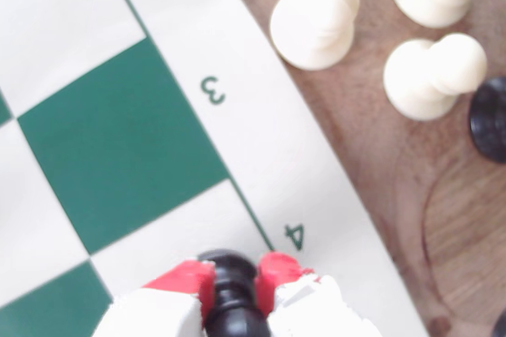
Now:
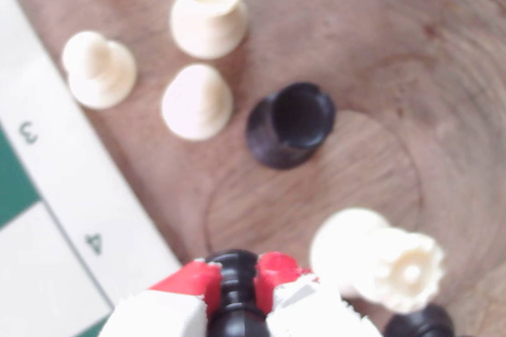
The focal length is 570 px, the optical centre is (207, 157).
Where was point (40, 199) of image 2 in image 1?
[227, 178]
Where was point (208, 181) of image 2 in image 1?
[427, 169]
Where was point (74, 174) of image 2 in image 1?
[272, 149]
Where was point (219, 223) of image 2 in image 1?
[437, 219]
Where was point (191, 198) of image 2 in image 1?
[408, 188]
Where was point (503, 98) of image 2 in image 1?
out of view
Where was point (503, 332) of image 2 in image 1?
out of view
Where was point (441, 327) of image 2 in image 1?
out of view
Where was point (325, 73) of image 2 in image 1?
out of view
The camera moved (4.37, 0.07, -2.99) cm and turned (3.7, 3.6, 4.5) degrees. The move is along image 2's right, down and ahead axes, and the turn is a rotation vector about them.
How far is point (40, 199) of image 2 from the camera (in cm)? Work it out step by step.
In image 1: (227, 178)
Lens distortion: too large to triangulate
Depth by eye ≈ 15.4 cm
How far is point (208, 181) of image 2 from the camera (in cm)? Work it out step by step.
In image 1: (427, 169)
Lens distortion: too large to triangulate
Depth by eye ≈ 15.7 cm
